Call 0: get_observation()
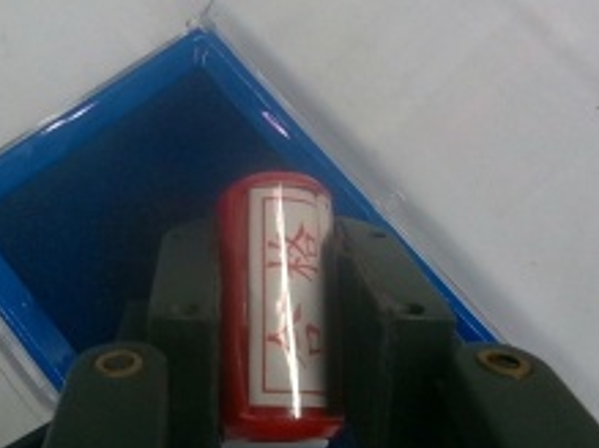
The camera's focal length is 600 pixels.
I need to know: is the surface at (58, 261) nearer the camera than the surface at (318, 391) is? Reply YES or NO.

NO.

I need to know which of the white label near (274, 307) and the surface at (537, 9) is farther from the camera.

surface at (537, 9)

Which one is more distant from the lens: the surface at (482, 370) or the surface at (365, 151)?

surface at (365, 151)

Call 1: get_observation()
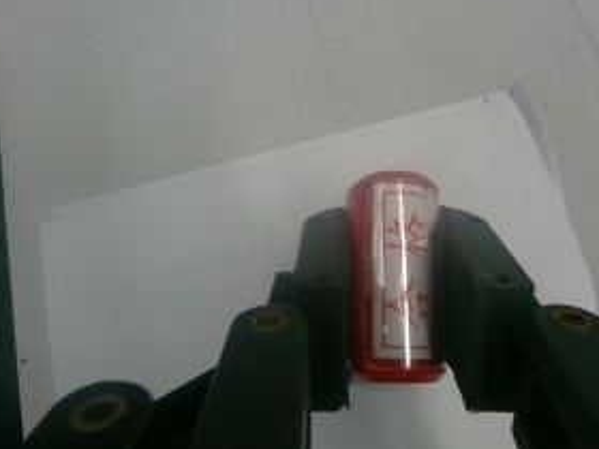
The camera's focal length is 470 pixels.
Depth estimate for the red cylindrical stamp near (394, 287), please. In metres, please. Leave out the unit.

0.086

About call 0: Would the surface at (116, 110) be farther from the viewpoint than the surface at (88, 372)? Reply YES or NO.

YES.

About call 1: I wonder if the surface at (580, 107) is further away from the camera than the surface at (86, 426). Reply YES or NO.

YES.

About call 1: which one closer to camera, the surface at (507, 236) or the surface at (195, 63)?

surface at (507, 236)

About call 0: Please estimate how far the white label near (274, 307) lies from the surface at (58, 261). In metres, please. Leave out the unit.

0.062

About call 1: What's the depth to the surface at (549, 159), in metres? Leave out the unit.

0.140

